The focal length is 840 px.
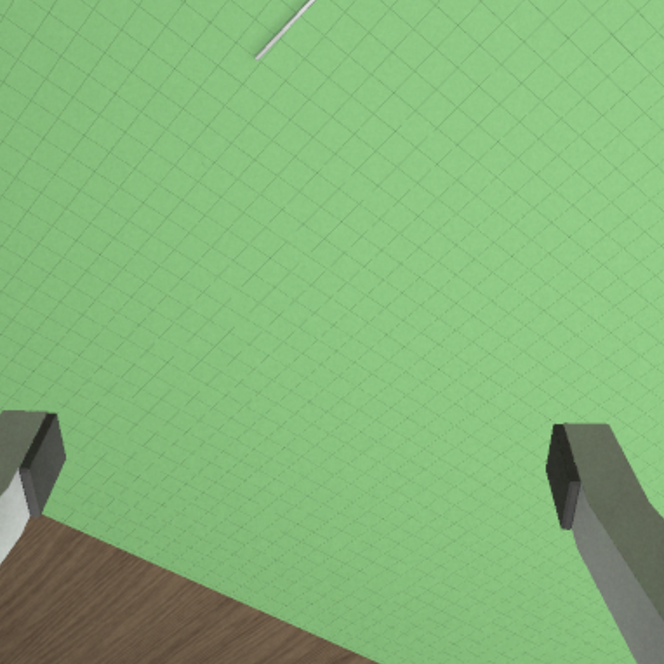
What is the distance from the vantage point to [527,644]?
769 millimetres

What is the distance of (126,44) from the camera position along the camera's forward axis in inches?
15.99

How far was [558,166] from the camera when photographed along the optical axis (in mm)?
451

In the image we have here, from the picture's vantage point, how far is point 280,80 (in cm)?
41.9

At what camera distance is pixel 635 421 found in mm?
582

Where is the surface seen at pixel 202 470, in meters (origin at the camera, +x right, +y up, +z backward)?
(-0.093, -0.099, -0.612)

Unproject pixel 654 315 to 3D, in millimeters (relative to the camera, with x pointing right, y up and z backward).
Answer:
(201, 11, -520)

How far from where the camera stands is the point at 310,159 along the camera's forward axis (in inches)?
17.63

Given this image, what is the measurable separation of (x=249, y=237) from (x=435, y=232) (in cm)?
10.7

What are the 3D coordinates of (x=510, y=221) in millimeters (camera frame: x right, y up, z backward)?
(102, 63, -474)

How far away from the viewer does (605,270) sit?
0.50 meters

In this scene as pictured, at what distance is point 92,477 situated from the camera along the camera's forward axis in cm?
61.7

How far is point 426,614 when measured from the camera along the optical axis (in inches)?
28.99
